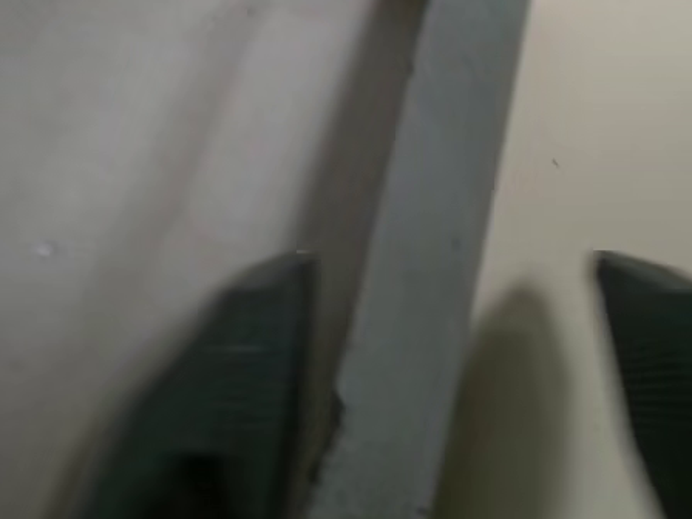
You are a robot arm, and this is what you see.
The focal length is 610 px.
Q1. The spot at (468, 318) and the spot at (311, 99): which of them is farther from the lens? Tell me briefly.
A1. My answer is the spot at (311, 99).

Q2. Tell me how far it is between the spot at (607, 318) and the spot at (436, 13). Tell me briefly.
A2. Roughly 58mm.

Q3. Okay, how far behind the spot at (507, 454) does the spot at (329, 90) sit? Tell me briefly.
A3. Roughly 35mm.

